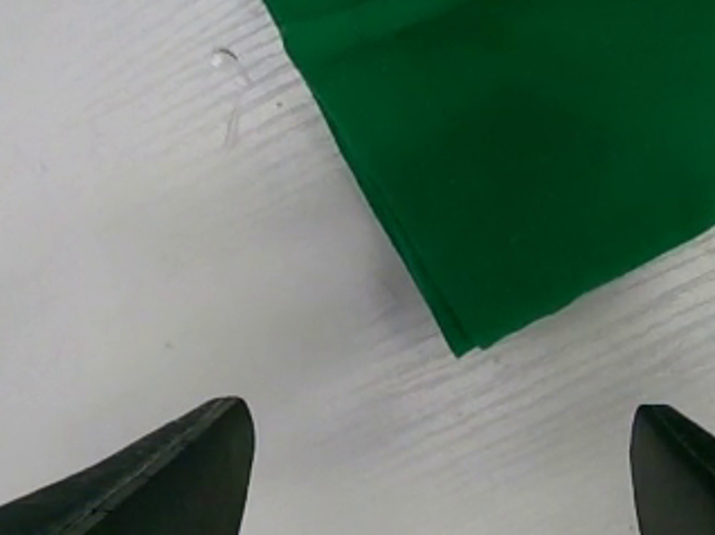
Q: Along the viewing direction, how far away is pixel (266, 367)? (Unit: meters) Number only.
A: 0.224
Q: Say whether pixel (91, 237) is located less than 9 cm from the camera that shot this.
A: no
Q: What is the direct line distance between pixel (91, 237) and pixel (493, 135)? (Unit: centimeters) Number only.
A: 10.0
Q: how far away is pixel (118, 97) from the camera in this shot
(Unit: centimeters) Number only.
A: 21.0
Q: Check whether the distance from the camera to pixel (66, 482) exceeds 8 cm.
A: yes
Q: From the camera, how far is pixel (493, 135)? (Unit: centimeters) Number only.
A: 19.1
